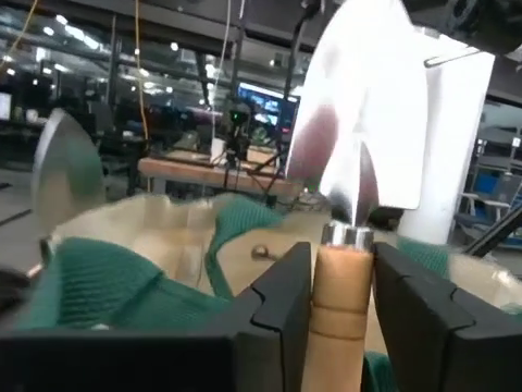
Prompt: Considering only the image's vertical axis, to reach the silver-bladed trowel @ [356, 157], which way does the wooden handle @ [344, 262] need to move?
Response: up

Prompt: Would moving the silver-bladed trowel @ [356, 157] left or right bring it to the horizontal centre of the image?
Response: left

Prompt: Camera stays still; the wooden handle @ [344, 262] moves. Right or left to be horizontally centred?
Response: left

